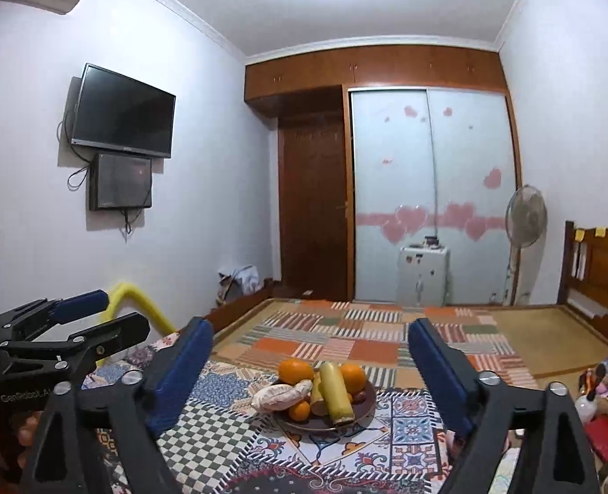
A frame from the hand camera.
**Tell me: the point at (290, 122) or the point at (203, 102), which is nearer the camera?**
the point at (203, 102)

**Depth of the point at (534, 297) from the viewer?**
5.0 feet

**What is the distance between the camera and the point at (332, 15)?**
5.5 feet

**How far away from the viewer does the point at (311, 351) sit?**
3.3 feet

**How far away from the viewer does the point at (387, 155) sit?**
7.1 feet

**How far off is the point at (217, 131) from whoever took this picture?**
6.9 feet

**Estimate the real-world distance between the point at (203, 102) and the point at (290, 122).**
4.3 feet

